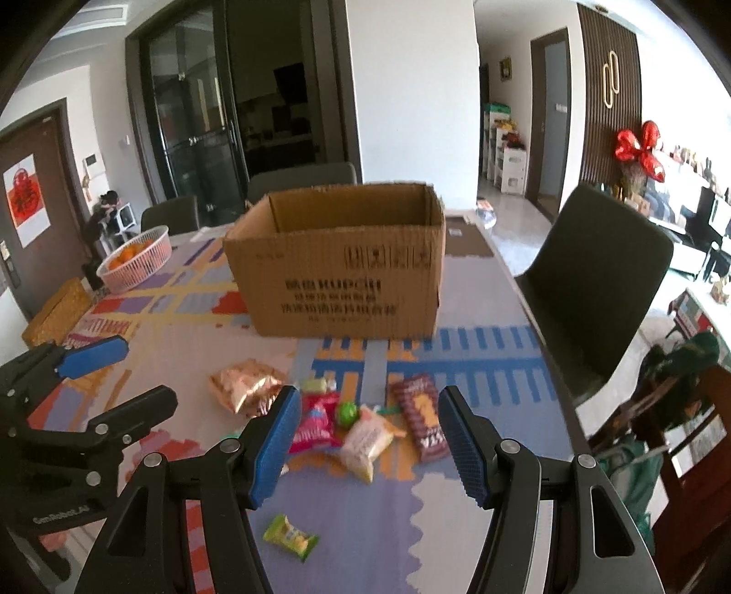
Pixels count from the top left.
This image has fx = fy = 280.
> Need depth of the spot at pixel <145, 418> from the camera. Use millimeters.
about 94 mm
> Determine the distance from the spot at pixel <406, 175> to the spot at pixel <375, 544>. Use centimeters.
about 143.2 cm
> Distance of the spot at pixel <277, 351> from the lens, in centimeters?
about 34.1 cm
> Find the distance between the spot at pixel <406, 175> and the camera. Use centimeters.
about 128.3 cm
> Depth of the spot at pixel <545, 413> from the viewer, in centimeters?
about 23.9 cm
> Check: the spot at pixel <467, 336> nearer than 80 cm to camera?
yes
